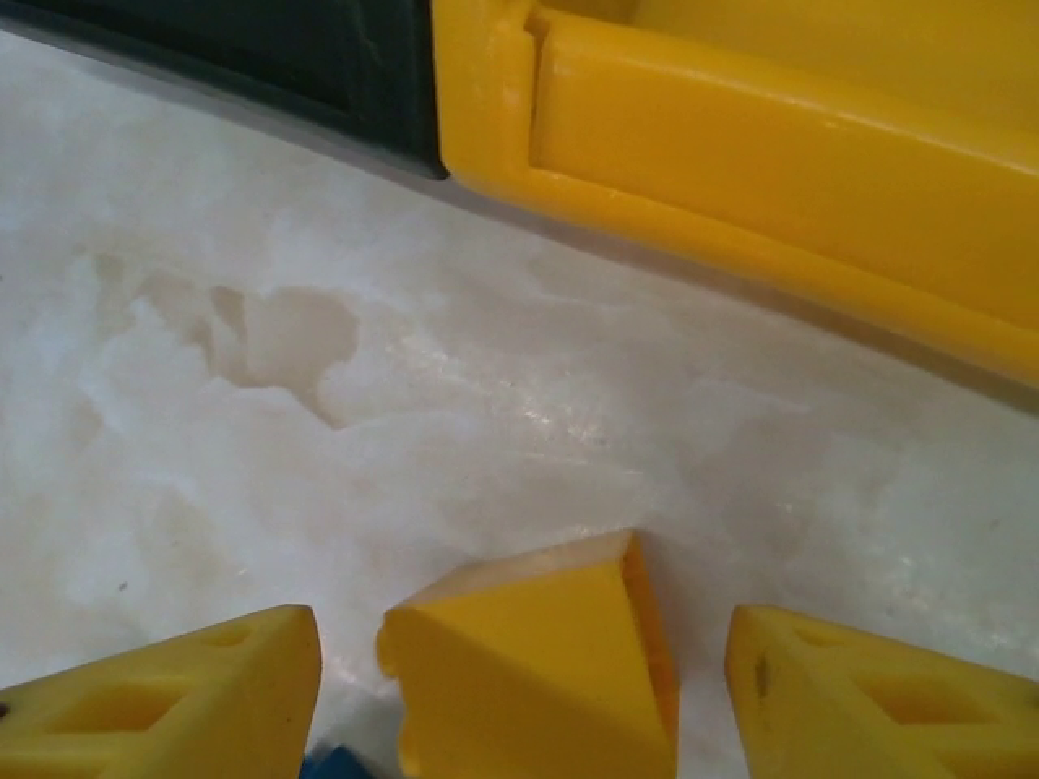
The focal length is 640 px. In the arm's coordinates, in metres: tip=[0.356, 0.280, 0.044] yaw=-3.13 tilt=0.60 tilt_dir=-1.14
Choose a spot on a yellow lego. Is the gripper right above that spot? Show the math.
Yellow lego: pixel (528, 666)
Going straight down, the gripper lands at: (526, 635)
Offset right in the image ~ 0.001 m
Offset up in the image ~ -0.004 m
Image right, in the arm's axes = (cos(yaw), sin(yaw)) = (cos(-3.13), sin(-3.13)) = (-1.000, -0.012)
Image up, in the arm's axes = (-sin(yaw), cos(yaw)) = (0.012, -1.000)
Move = offset right * image right + offset up * image up = 0.001 * (-1.000, -0.012) + (-0.004) * (0.012, -1.000) = (-0.001, 0.004) m
Goal = tip + move = (0.356, 0.280) + (-0.001, 0.004) = (0.355, 0.284) m
Length of the move = sqrt((-0.001)**2 + 0.004**2) = 0.004 m
Lined up (within 0.02 m)? 0.004 < 0.02, so yes
